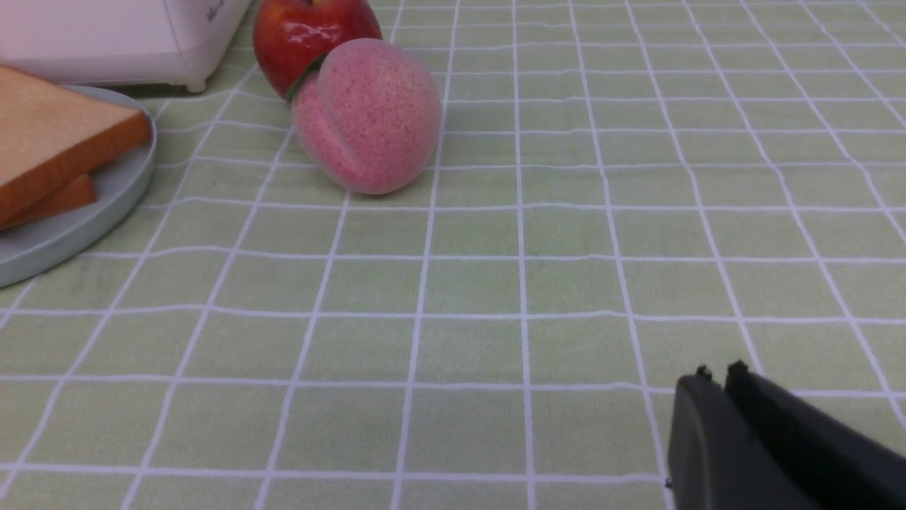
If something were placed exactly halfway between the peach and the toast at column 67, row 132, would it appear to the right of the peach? no
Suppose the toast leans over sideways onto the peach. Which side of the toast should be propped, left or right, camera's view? right
